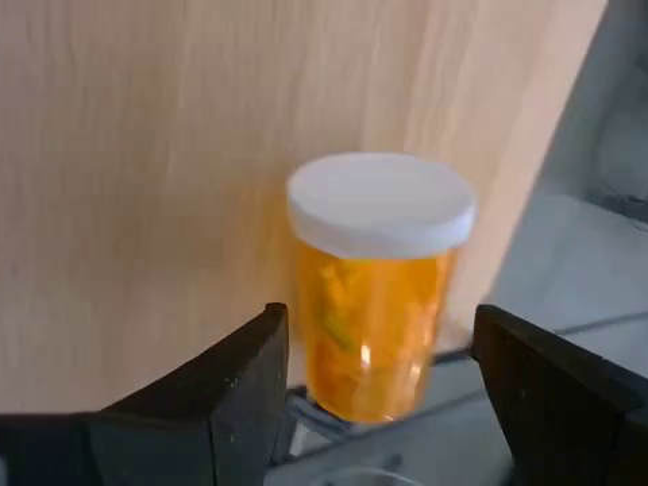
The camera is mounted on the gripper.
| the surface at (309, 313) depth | 4 inches |
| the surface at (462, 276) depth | 7 inches |
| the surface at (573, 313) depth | 105 inches |
